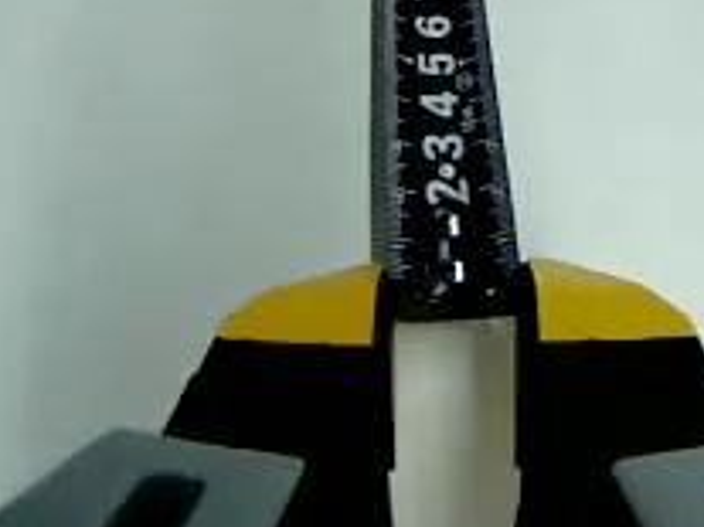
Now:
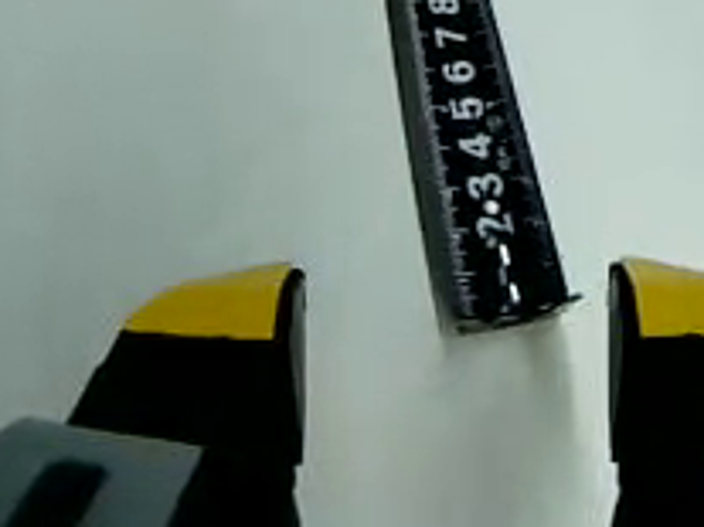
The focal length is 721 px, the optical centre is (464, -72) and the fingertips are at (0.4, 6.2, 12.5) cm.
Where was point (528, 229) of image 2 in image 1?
[484, 198]
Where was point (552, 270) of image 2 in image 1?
[505, 246]
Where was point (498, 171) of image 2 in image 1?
[460, 133]
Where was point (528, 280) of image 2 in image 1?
[476, 257]
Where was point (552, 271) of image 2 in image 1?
[505, 247]
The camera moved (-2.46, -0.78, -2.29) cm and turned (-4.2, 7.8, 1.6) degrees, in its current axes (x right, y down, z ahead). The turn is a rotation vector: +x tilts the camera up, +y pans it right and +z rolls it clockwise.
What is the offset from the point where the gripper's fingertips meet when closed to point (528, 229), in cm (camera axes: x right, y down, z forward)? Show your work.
In image 1: (484, 198)
Lens distortion: large, but it mostly cancels out here
Without the rotation = (484, 198) rotated by (4.2, -7.8, -1.6) degrees = (393, 141)
Disparity in x = 393 - 528 = -135 px
Pixels from centre = 393 - 464 = -71 px
Depth = (focal length * move right - pixels from centre * move ahead) / disparity = (721 * (-2.46) - (-71) * (-2.29)) / (-135) = (-1773.66 - 162.59) / (-135) = -1936.25 / (-135) = 14.3 cm
Right of the camera ≈ 1.4 cm
Down from the camera ≈ 6.4 cm
From the fingertips = (right, down, depth) - fingertips = (1.4, 6.4, 14.3) - (0.4, 6.2, 12.5) = (1.0, 0.2, 1.8) cm
Between the fingers? no
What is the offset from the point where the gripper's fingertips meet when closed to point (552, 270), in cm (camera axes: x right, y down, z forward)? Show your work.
In image 1: (505, 246)
Lens distortion: large, but it mostly cancels out here
Without the rotation = (505, 246) rotated by (4.2, -7.8, -1.6) degrees = (415, 185)
Disparity in x = 415 - 552 = -137 px
Pixels from centre = 415 - 464 = -49 px
Depth = (focal length * move right - pixels from centre * move ahead) / disparity = (721 * (-2.46) - (-49) * (-2.29)) / (-137) = (-1773.66 - 112.21) / (-137) = -1885.87 / (-137) = 13.8 cm
Right of the camera ≈ 1.8 cm
Down from the camera ≈ 7.2 cm
From the fingertips = (right, down, depth) - fingertips = (1.8, 7.2, 13.8) - (0.4, 6.2, 12.5) = (1.4, 1.0, 1.3) cm
Between the fingers? maybe
